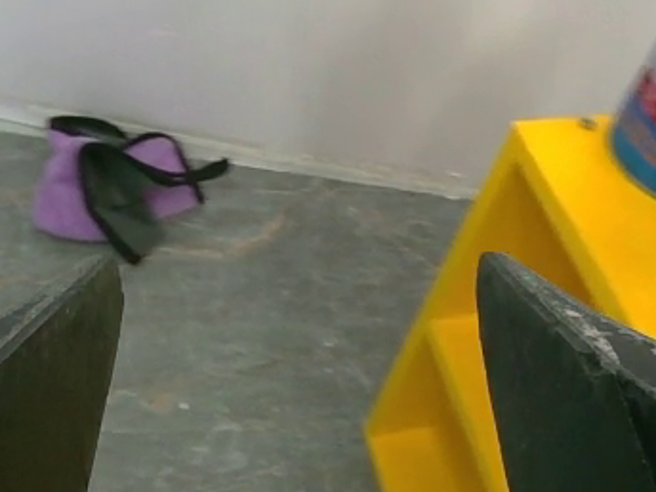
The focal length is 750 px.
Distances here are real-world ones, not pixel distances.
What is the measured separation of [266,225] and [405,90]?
185 mm

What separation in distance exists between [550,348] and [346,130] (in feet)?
2.102

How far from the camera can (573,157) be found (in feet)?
1.102

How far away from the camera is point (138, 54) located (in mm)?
682

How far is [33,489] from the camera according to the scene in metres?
0.103

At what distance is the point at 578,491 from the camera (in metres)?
0.099

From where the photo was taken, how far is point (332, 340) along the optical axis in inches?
26.01

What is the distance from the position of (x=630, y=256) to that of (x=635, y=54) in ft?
1.328

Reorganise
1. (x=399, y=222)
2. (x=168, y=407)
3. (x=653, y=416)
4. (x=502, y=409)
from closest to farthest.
(x=653, y=416) → (x=502, y=409) → (x=168, y=407) → (x=399, y=222)

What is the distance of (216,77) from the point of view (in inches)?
27.32

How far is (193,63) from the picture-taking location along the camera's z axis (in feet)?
2.243

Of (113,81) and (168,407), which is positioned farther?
(113,81)

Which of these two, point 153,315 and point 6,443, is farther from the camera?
point 153,315

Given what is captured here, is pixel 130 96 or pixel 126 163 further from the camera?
pixel 130 96

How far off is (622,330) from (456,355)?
13.78 inches

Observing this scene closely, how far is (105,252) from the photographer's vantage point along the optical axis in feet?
2.206

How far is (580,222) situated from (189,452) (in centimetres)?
37.9

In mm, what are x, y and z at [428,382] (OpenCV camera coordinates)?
(69, 93, 527)

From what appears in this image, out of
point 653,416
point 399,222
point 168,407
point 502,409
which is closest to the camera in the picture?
point 653,416

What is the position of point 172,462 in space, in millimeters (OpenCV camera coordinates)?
(-117, 162, 574)

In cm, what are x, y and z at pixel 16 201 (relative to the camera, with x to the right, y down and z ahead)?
(-29.3, -4.2, 69.0)

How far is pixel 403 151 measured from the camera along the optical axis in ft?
2.460

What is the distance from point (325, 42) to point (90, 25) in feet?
0.711
